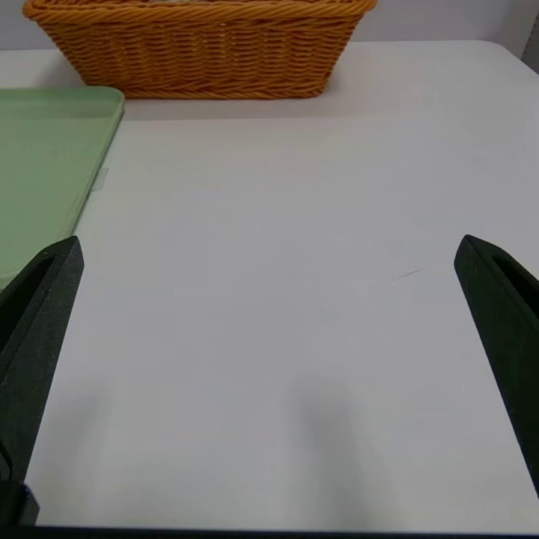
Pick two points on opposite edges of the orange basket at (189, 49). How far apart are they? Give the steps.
Real span ≈ 24.3 cm
Edge pixels: (61, 49), (343, 49)
Span in the image = 343 - 61 = 282 px
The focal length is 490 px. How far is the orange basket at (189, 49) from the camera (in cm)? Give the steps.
Depth = focal length * real span / span in the image = 490 * 24.3 / 282 = 42.2 cm
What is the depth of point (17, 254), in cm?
29.5
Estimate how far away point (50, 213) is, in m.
0.325
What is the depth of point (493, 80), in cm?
48.2
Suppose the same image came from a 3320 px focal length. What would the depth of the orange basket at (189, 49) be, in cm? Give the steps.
Depth = focal length * real span / span in the image = 3320 * 24.3 / 282 = 286.1 cm
